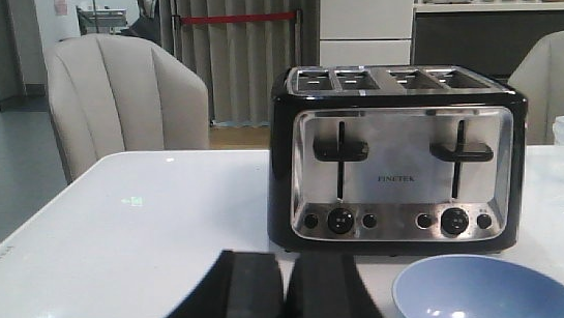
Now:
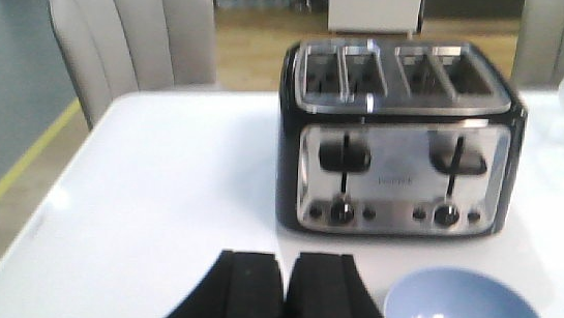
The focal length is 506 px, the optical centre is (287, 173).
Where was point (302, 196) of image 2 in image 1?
[296, 200]
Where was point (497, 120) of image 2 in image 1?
[497, 102]
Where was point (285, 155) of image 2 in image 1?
[276, 150]
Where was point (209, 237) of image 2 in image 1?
[193, 261]
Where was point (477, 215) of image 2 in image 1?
[488, 219]
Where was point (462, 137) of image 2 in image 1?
[462, 120]
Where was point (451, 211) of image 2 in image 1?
[459, 215]
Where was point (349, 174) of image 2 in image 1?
[346, 169]
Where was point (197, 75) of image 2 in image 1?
hidden
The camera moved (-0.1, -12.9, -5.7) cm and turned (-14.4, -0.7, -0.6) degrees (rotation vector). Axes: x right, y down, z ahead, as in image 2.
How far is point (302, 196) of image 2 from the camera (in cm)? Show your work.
Same point in image 1: (296, 200)
Lens distortion: small
Without the rotation = (296, 200) rotated by (14.4, 0.7, 0.6) degrees = (303, 72)
Disparity in y = 72 − 196 = -124 px
Pixels from centre = 72 − 173 = -101 px
Depth = (focal length × move down − pixels from centre × move ahead) / disparity = (506 × (-12.9) − (-101) × (-5.7)) / (-124) = (-6527.4 − 575.7) / (-124) = -7103.1 / (-124) = 57.3 cm
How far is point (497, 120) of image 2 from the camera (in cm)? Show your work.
Same point in image 1: (497, 102)
Lens distortion: small
Without the rotation = (497, 102) rotated by (14.4, 0.7, 0.6) degrees = (521, -34)
Disparity in y = -34 − 120 = -154 px
Pixels from centre = -34 − 173 = -207 px
Depth = (focal length × move down − pixels from centre × move ahead) / disparity = (506 × (-12.9) − (-207) × (-5.7)) / (-154) = (-6527.4 − 1179.9) / (-154) = -7707.3 / (-154) = 50.0 cm
